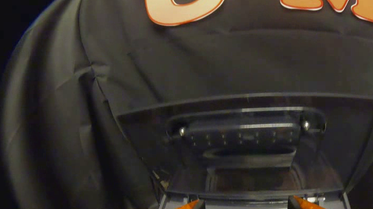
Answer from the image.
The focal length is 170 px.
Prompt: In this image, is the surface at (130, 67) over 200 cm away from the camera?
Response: No

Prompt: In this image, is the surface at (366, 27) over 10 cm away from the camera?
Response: Yes

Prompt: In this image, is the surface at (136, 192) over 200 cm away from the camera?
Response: No

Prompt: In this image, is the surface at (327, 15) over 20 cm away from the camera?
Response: Yes

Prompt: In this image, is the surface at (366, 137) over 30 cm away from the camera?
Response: No

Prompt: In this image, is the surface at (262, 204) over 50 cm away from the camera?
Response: No

